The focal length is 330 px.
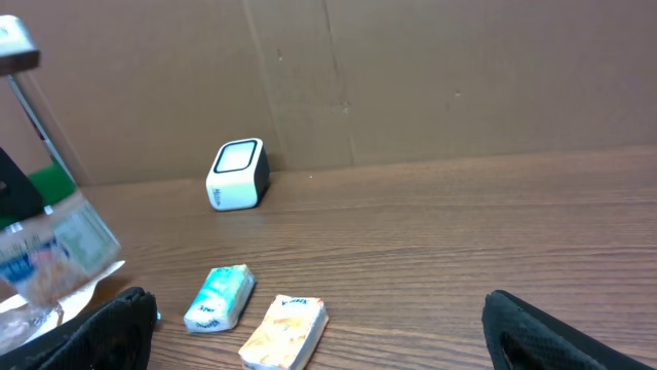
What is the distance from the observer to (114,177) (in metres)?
0.884

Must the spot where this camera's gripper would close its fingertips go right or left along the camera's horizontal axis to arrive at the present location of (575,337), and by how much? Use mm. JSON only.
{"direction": "right", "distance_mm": 49}

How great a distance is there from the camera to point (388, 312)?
31.8 centimetres

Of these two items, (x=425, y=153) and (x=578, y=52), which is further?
(x=425, y=153)

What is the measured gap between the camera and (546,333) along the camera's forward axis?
2.70 inches

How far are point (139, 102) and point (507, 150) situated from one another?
0.759 meters

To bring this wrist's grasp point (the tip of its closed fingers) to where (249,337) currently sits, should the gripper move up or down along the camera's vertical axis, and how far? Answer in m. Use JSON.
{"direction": "down", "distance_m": 0.102}

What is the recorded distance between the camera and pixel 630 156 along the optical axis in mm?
478

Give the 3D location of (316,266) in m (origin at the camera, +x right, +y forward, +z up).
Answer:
(-0.011, 0.401, -0.100)

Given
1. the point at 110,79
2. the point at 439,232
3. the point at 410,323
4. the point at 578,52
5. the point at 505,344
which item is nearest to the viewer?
the point at 505,344

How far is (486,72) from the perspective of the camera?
514 millimetres

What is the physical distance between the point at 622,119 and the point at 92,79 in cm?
101.5

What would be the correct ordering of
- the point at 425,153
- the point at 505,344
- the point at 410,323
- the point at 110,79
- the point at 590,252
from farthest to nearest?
the point at 110,79, the point at 425,153, the point at 590,252, the point at 410,323, the point at 505,344

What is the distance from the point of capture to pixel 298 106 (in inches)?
24.86

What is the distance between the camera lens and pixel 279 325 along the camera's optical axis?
0.296 meters

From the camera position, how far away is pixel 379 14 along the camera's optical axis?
0.518 meters

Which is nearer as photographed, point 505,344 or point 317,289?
point 505,344

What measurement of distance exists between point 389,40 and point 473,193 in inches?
10.75

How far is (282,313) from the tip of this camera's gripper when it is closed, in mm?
232

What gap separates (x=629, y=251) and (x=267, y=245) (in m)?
0.406

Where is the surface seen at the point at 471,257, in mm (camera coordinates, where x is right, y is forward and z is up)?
(159, 361, -80)

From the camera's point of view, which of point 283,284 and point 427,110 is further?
point 427,110

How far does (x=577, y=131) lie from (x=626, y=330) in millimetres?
364

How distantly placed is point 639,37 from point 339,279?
0.511 meters

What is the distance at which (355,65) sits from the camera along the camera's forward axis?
1.853 ft

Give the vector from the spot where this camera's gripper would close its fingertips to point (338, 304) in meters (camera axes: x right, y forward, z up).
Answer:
(0.013, 0.245, -0.089)

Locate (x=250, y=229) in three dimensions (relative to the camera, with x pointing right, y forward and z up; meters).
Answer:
(-0.114, 0.511, -0.070)
